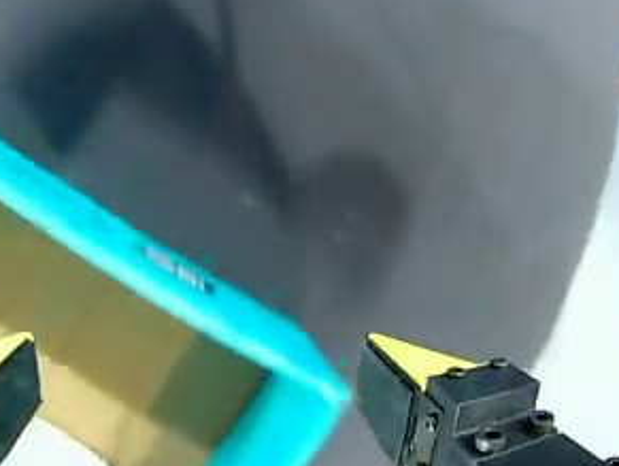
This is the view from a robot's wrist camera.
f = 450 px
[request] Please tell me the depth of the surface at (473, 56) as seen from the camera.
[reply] Maybe 384 millimeters.
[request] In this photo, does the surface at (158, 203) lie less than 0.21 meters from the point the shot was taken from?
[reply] No.
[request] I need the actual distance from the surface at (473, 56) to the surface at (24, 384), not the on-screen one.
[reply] The distance is about 421 millimeters.
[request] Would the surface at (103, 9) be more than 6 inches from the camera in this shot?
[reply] Yes.
